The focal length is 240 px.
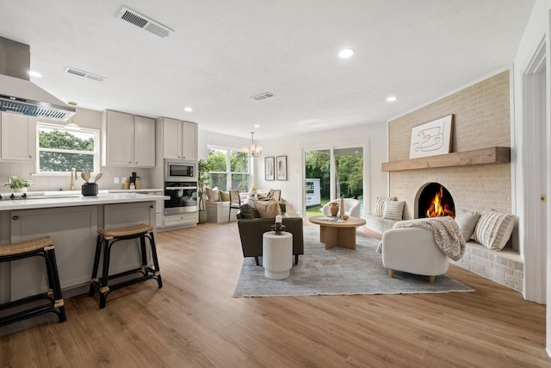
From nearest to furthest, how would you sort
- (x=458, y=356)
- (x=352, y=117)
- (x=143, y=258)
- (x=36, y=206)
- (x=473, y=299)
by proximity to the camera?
(x=458, y=356) → (x=36, y=206) → (x=473, y=299) → (x=143, y=258) → (x=352, y=117)

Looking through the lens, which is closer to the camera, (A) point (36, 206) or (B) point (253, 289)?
(A) point (36, 206)

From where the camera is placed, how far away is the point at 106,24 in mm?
2258

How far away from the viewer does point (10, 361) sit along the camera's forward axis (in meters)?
1.59

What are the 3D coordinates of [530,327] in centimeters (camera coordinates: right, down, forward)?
(203, 114, 192)

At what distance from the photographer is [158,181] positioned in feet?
18.3

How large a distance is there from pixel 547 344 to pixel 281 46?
331 cm

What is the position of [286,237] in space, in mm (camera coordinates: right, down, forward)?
(125, 618, 2793)

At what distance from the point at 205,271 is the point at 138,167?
3.73 metres

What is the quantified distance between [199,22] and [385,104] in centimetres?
371

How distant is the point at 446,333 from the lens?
6.05 feet

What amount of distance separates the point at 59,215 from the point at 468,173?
16.9ft

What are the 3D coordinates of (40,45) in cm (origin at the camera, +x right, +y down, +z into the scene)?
(-253, -149, 260)

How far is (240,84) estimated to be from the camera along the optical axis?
12.0ft

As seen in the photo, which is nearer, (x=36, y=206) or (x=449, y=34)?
(x=36, y=206)

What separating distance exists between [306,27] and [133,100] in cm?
356

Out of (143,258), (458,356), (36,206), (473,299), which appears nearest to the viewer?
(458,356)

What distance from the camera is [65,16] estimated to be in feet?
7.06

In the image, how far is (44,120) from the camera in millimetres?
4387

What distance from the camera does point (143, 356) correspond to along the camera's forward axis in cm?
163

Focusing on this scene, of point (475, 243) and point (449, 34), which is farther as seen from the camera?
point (475, 243)

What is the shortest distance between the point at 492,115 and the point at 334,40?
250 centimetres

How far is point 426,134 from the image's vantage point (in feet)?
14.6
